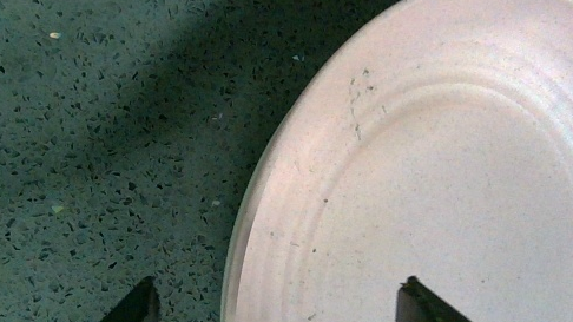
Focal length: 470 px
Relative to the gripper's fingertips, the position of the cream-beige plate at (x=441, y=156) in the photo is higher.
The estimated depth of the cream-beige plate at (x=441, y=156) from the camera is 18.7 cm.
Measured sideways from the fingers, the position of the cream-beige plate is 7.5 cm right.
